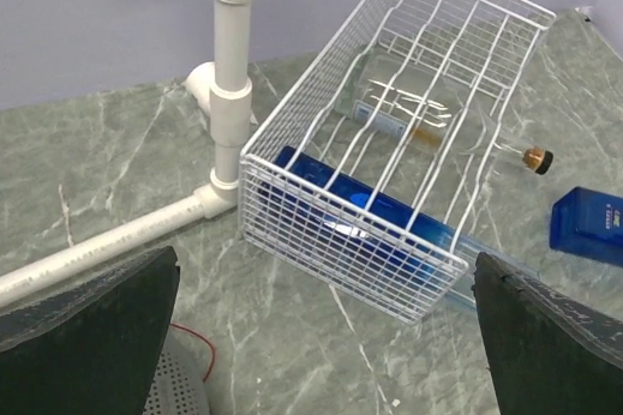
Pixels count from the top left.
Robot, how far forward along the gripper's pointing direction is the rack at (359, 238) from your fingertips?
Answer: approx. 173 mm
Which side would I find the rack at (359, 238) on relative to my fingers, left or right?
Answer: right
